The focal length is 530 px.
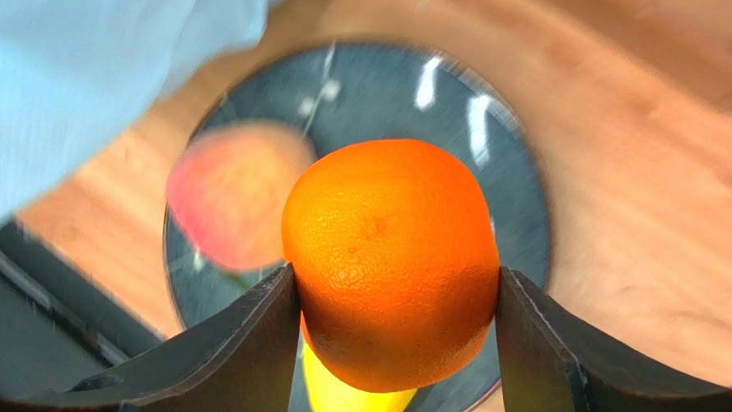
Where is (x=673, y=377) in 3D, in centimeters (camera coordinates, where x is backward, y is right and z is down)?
(-7.0, 4.3, 2.4)

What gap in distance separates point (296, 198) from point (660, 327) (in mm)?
214

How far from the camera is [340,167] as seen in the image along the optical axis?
0.444 feet

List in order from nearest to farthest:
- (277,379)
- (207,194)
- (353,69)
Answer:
(277,379) → (207,194) → (353,69)

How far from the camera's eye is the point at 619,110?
269 mm

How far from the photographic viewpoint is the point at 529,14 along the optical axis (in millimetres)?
284

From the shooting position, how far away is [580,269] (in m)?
0.269

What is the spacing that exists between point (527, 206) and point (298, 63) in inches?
5.62

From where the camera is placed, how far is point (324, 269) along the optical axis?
5.04 inches

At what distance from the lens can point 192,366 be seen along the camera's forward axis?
8.3cm

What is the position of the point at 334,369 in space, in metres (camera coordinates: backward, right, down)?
(-0.140, -0.008, 0.043)

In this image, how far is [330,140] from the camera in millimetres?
299

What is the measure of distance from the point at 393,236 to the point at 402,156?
0.92 inches

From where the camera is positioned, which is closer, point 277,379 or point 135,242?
point 277,379

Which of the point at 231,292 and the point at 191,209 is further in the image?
the point at 231,292

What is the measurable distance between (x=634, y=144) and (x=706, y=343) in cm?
10.5

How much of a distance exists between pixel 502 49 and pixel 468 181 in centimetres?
17.5

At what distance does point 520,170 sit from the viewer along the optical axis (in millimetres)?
256

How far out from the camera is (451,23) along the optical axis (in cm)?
29.5

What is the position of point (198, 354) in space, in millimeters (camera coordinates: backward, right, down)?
(-88, -27, 24)

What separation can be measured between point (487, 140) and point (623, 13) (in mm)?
84

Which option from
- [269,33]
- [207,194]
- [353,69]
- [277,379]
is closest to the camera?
[277,379]
